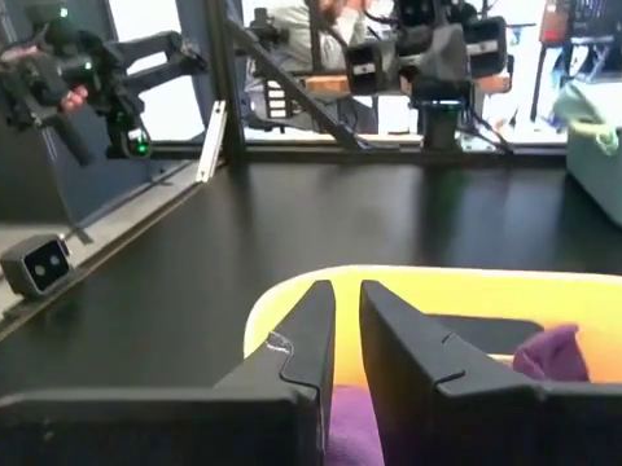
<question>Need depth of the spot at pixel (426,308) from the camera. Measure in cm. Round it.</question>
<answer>About 18 cm</answer>
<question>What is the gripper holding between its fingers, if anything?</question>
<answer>Nothing visible</answer>
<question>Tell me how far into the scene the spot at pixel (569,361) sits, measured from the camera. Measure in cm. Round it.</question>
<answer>About 18 cm</answer>
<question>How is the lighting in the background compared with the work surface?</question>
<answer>The background is very bright and washed out in places, while the work surface is much darker.</answer>
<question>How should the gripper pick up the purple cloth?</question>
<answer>Pinch a raised fold of the fabric gently and lift it slowly, keeping the fingers clear of the yellow container's rim.</answer>
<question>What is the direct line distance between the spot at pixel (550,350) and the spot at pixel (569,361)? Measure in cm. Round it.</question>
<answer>About 1 cm</answer>
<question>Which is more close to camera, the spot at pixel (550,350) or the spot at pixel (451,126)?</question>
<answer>The spot at pixel (550,350)</answer>
